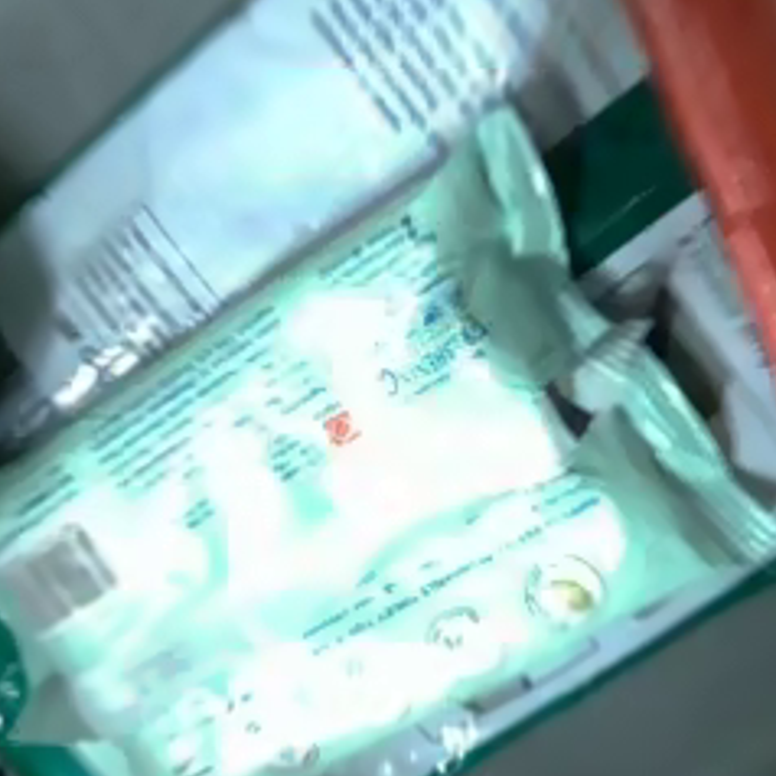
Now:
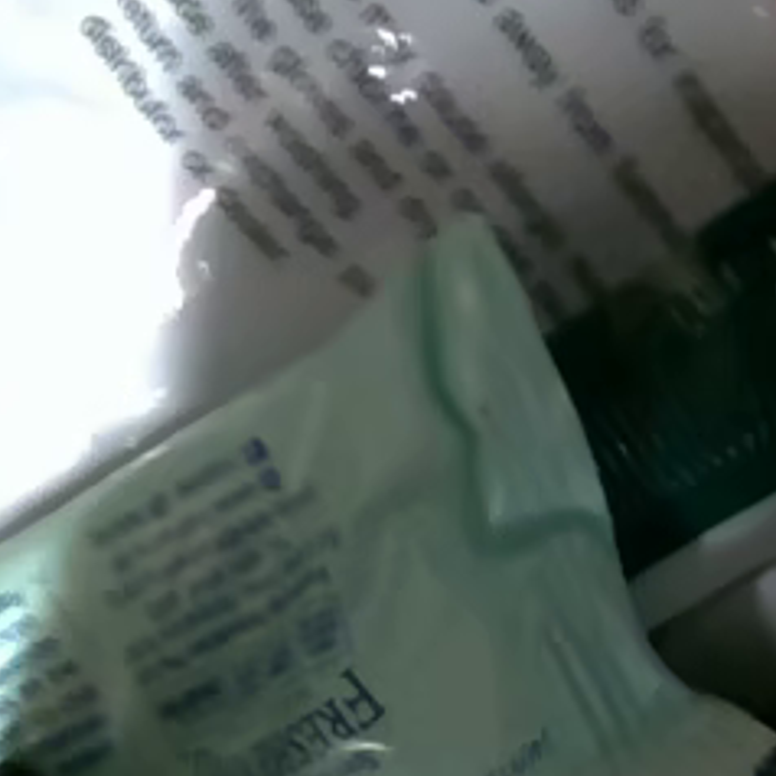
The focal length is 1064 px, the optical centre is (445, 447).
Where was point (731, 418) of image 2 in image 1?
[614, 196]
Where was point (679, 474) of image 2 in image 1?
[591, 226]
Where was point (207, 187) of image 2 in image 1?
[366, 92]
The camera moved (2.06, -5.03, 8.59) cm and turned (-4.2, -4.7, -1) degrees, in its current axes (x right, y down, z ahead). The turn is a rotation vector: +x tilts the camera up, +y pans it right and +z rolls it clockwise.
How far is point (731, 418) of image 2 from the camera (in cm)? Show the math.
Same point in image 1: (614, 196)
Lens distortion: small
Without the rotation = (614, 196) rotated by (4.2, 4.7, 1) degrees = (715, 111)
Parallax in y = 111 - 418 = -307 px
Pixels from centre = 111 - 447 = -336 px
Depth = (focal length * move down - pixels from centre * move ahead) / parallax = (1064 * (-5.03) - (-336) * 8.59) / (-307) = (-5351.92 - (-2886.24)) / (-307) = -2465.68 / (-307) = 8.0 cm
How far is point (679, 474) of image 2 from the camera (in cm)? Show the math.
Same point in image 1: (591, 226)
Lens distortion: small
Without the rotation = (591, 226) rotated by (4.2, 4.7, 1) degrees = (689, 143)
Parallax in y = 143 - 474 = -331 px
Pixels from centre = 143 - 447 = -304 px
Depth = (focal length * move down - pixels from centre * move ahead) / parallax = (1064 * (-5.03) - (-304) * 8.59) / (-331) = (-5351.92 - (-2611.36)) / (-331) = -2740.56 / (-331) = 8.3 cm
